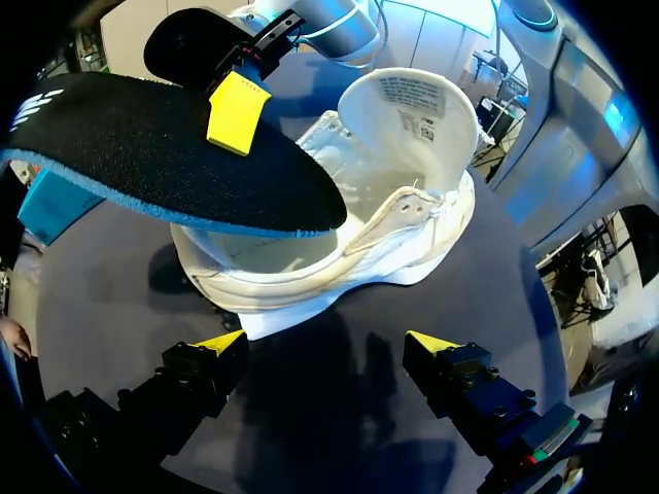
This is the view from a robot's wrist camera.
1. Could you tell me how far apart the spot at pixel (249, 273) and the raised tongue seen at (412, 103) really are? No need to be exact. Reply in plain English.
Close to 119 mm.
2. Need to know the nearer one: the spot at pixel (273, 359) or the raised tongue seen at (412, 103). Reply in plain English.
It looks like the raised tongue seen at (412, 103) is nearer.
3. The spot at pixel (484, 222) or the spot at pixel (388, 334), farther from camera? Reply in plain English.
My answer is the spot at pixel (484, 222).
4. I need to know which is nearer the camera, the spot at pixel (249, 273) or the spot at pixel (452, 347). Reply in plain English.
The closer one is the spot at pixel (452, 347).
